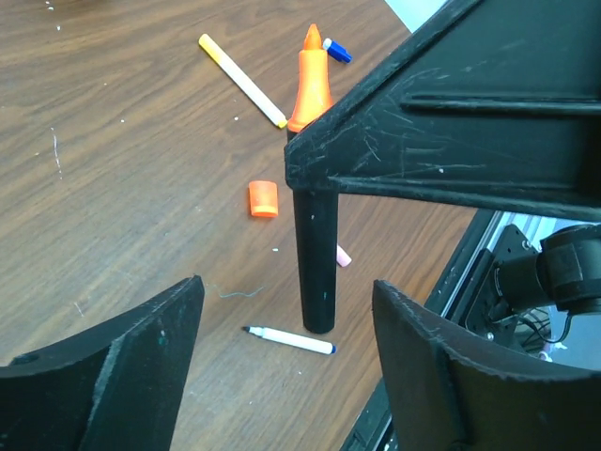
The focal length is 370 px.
To center on the blue cap near (x=334, y=49), the arm must translate right.
The off-center distance of the orange cap near (x=264, y=192) from the gripper centerline is 30 mm left.
The gripper's remaining advance to be level with the blue cap near (x=334, y=49) is 392 mm.
Moving straight along its axis, the tool tip reaches the level of the orange cap near (x=264, y=192) after 172 mm.
